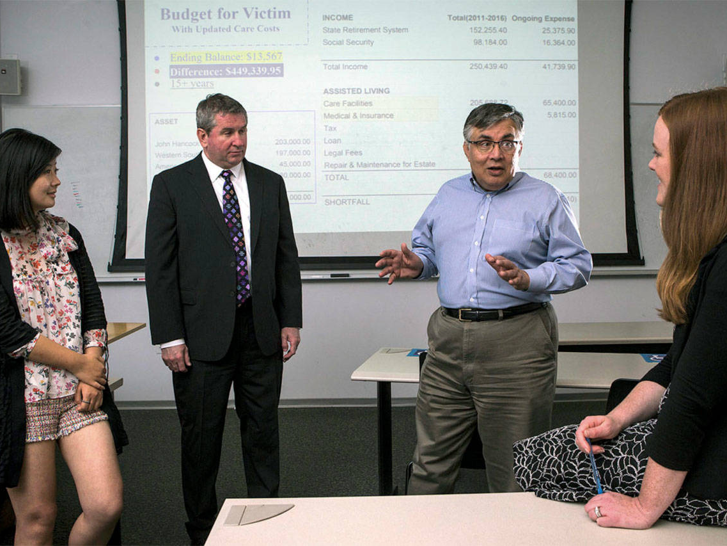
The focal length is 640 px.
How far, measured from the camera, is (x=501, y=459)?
2048 millimetres

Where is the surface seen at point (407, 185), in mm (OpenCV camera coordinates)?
(293, -582, 4273)

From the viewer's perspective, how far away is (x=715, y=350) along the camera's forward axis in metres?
1.03

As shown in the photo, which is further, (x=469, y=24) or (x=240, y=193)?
(x=469, y=24)

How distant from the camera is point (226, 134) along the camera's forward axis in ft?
7.80

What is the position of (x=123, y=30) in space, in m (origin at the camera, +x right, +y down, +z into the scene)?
(-1.55, -1.57, 4.17)

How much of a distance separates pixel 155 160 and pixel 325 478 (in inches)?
92.5

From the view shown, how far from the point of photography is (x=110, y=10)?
4245mm

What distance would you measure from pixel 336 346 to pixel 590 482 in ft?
10.7

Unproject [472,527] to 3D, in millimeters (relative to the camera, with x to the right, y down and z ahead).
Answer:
(198, 463, 1170)

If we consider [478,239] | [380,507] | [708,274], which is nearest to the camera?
[708,274]

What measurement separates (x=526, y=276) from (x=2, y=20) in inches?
160

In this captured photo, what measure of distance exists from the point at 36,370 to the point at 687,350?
1.61 m

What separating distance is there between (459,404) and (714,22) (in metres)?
3.77

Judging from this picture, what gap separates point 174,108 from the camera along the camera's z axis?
419cm

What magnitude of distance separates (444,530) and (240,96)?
3596mm

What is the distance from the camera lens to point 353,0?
4.20 metres

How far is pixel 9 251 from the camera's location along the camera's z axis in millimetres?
1781

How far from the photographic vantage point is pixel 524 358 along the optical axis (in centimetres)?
202

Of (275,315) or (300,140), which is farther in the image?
(300,140)

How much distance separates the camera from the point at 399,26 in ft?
13.9

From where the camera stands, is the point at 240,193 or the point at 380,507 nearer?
the point at 380,507

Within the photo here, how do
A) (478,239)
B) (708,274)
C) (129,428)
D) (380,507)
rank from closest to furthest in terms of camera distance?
(708,274), (380,507), (478,239), (129,428)
